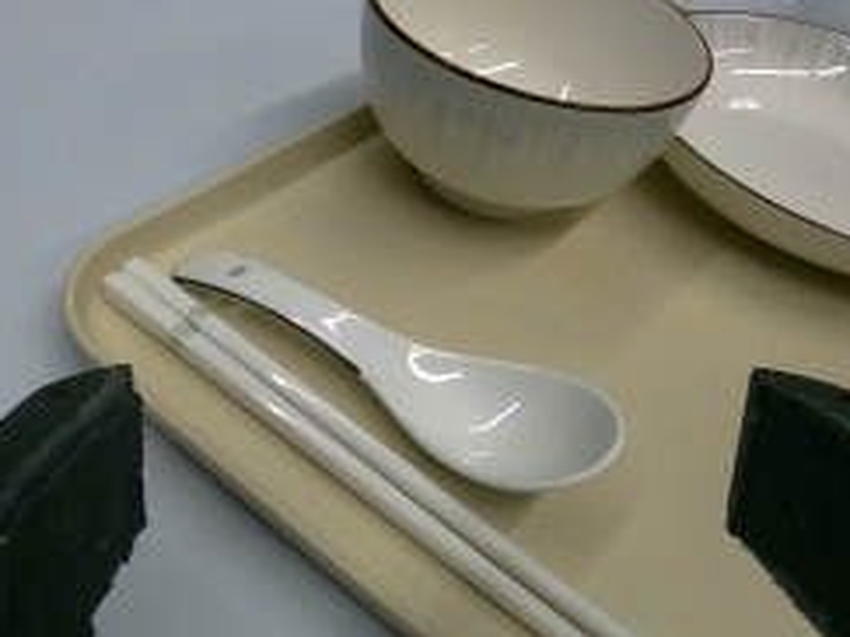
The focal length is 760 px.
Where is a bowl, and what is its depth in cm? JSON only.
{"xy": [533, 61], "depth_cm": 29.2}
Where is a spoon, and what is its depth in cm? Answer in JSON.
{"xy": [508, 421], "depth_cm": 20.3}
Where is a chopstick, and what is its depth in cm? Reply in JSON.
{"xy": [435, 519], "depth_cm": 18.9}
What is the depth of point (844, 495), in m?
0.081
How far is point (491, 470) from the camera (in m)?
0.193
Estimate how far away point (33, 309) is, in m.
0.221
